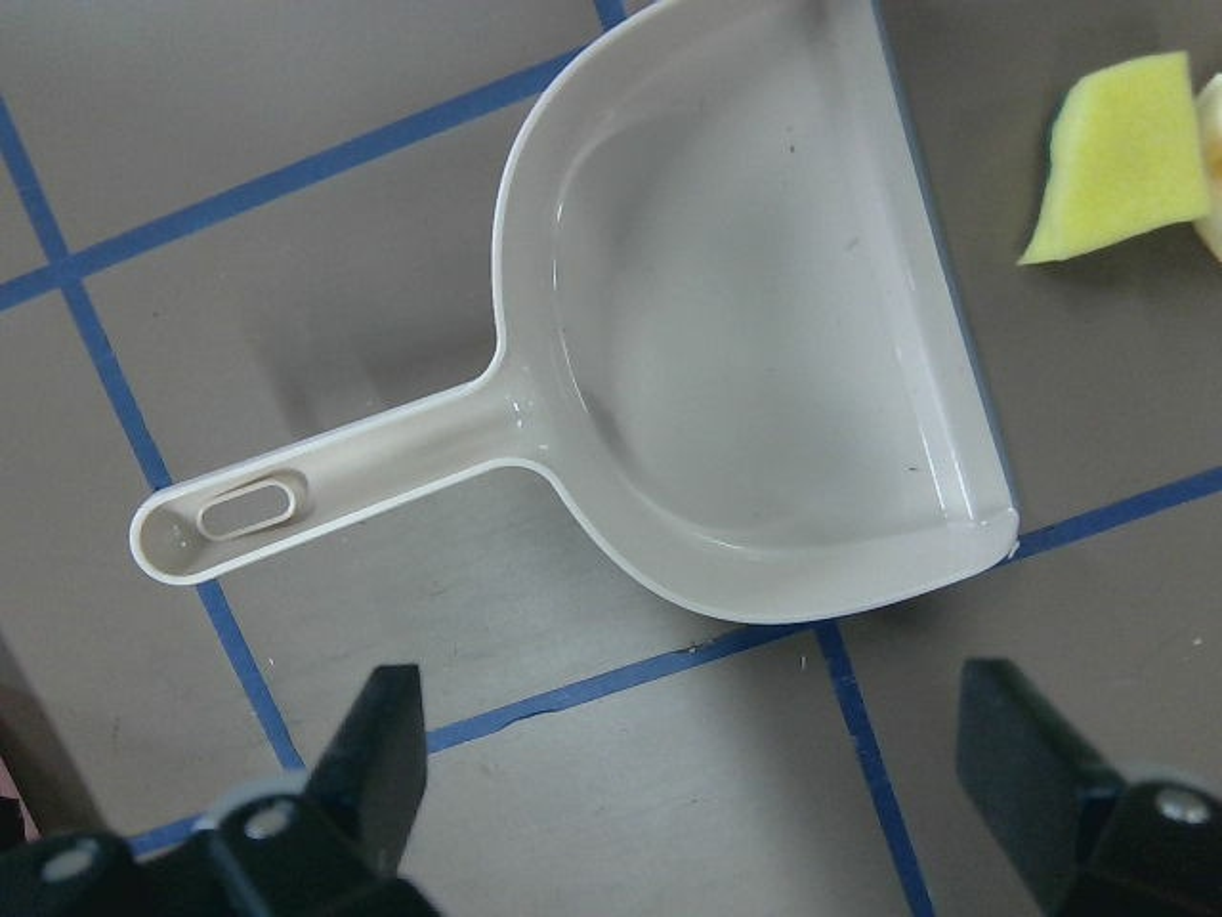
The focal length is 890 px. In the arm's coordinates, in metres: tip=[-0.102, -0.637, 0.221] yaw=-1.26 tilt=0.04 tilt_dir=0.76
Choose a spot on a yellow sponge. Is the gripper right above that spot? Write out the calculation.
Yellow sponge: pixel (1127, 180)
Spot straight below the gripper: (675, 467)
Gap right in the image ≈ 0.157 m
Gap up in the image ≈ 0.103 m
Image right, in the arm's axes = (cos(yaw), sin(yaw)) = (cos(-1.26), sin(-1.26)) = (0.306, -0.952)
Image up, in the arm's axes = (-sin(yaw), cos(yaw)) = (0.952, 0.306)
Move = gap right · image right + gap up · image up = 0.157 · (0.306, -0.952) + 0.103 · (0.952, 0.306) = (0.146, -0.118) m
Target = tip + move = (-0.102, -0.637) + (0.146, -0.118) = (0.044, -0.755) m
Length of the move = √(0.146² + (-0.118)²) = 0.188 m
Lined up (within 0.02 m)? 0.188 ≥ 0.02, so no
